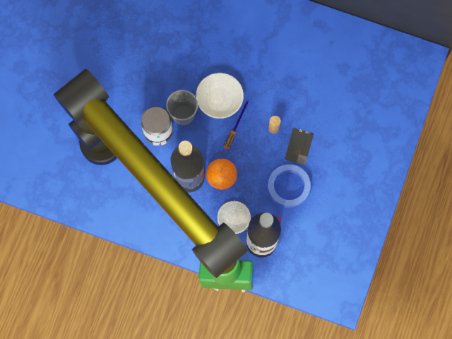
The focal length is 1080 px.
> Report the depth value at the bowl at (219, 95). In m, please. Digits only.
2.74
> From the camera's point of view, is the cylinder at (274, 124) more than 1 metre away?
yep
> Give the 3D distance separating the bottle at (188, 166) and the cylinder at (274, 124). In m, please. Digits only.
0.29
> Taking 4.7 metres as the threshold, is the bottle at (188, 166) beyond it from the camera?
nope
